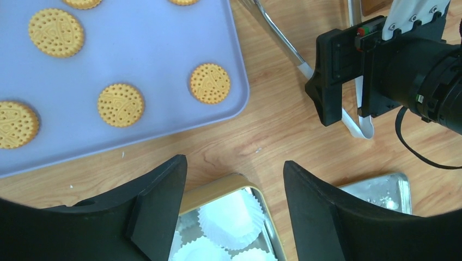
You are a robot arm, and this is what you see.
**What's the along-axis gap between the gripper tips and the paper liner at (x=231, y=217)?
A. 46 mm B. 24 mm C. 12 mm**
B.

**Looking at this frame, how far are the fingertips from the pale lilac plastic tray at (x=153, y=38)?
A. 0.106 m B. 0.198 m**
B.

